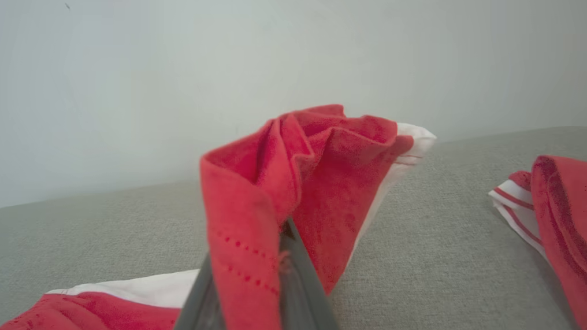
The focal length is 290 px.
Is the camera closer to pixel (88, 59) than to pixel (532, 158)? No
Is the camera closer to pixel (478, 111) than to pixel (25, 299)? No
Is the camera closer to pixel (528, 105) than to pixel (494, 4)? No
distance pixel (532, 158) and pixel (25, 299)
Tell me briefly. Around 20.3 inches, point to point.
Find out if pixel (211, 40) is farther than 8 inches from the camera Yes
